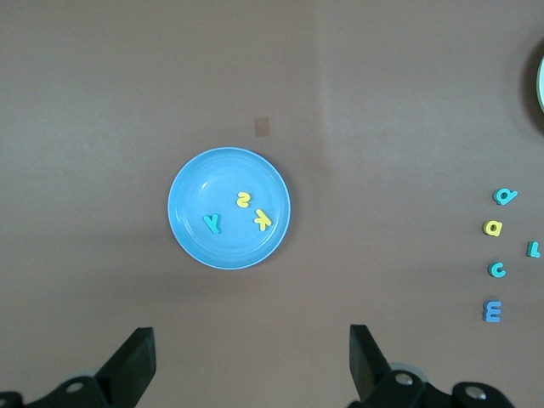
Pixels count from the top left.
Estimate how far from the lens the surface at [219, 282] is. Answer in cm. 56.7 cm from the camera.
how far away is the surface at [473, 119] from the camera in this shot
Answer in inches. Roughly 20.9 in from the viewpoint.
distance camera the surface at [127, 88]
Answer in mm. The surface at [127, 88] sits about 538 mm away.
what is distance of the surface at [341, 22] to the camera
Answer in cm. It's roughly 52.0 cm from the lens.
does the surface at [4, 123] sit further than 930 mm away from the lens No.
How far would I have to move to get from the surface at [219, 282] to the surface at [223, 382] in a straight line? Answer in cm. Best guess: 18.6 cm.
